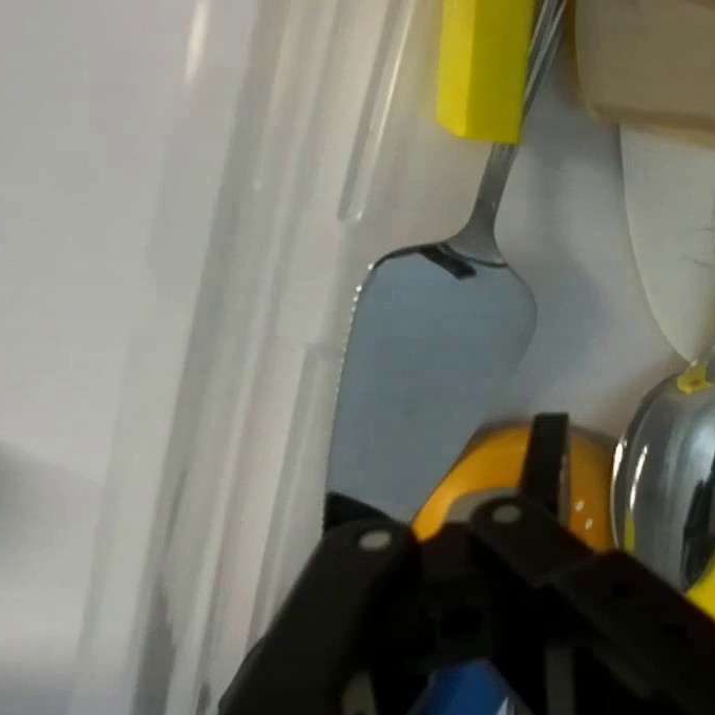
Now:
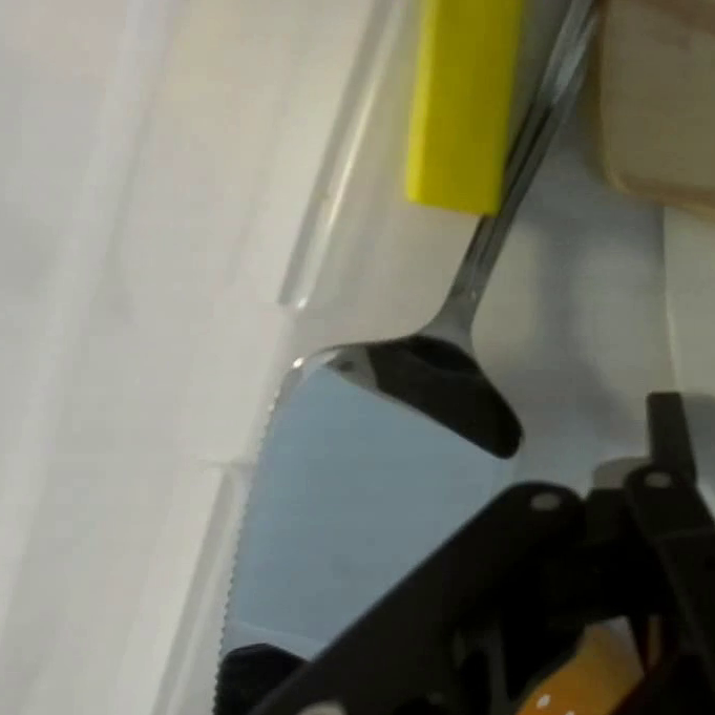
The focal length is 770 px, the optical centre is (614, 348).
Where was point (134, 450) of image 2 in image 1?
[237, 339]
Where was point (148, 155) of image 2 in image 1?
[234, 109]
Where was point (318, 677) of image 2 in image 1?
on the gripper
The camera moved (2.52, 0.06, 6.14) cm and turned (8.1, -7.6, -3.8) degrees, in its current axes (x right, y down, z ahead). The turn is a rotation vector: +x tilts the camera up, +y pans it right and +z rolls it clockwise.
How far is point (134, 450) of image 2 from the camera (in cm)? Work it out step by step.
Match in image 1: (237, 339)
Lens distortion: small
Corrected for the turn = (237, 339) rotated by (-8.1, 7.6, 3.8) degrees = (353, 425)
Parallax in x = 353 − 134 = 219 px
Pixels from centre = 353 − 614 = -261 px
Depth = (focal length × move right − pixels from centre × move ahead) ÷ parallax = (770 × 2.52 − (-261) × 6.14) ÷ 219 = (1940.4 − (-1602.54)) ÷ 219 = 3542.94 ÷ 219 = 16.2 cm
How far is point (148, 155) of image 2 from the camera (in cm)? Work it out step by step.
Match in image 1: (234, 109)
Lens distortion: small
Corrected for the turn = (234, 109) rotated by (-8.1, 7.6, 3.8) degrees = (376, 214)
Parallax in x = 376 − 148 = 228 px
Pixels from centre = 376 − 614 = -238 px
Depth = (focal length × move right − pixels from centre × move ahead) ÷ parallax = (770 × 2.52 − (-238) × 6.14) ÷ 228 = (1940.4 − (-1461.32)) ÷ 228 = 3401.72 ÷ 228 = 14.9 cm
